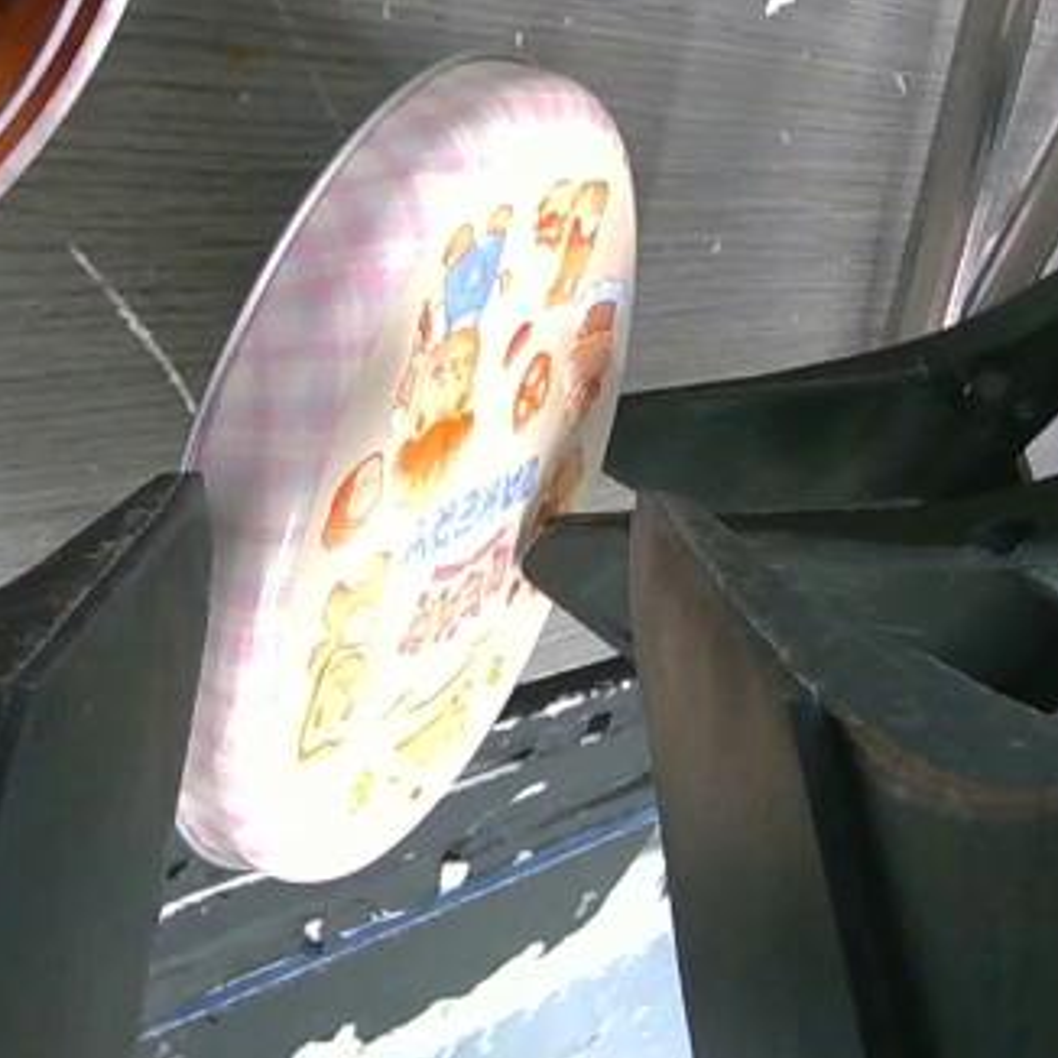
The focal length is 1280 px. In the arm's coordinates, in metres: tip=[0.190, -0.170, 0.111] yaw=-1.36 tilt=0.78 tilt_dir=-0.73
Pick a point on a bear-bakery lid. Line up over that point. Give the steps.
Bear-bakery lid: at (417, 381)
Going straight down, the gripper lands at: (355, 463)
Gap right in the image ~ 0.014 m
Gap up in the image ~ 0.005 m
Image right, in the arm's axes = (cos(yaw), sin(yaw)) = (cos(-1.36), sin(-1.36)) = (0.209, -0.978)
Image up, in the arm's axes = (-sin(yaw), cos(yaw)) = (0.978, 0.209)
Move = gap right * image right + gap up * image up = 0.014 * (0.209, -0.978) + 0.005 * (0.978, 0.209) = (0.008, -0.013) m
Target = tip + move = (0.190, -0.170) + (0.008, -0.013) = (0.198, -0.183) m
Length of the move = sqrt(0.008**2 + (-0.013)**2) = 0.015 m
Already lined up (within 0.02 m)? 0.015 < 0.02, so yes
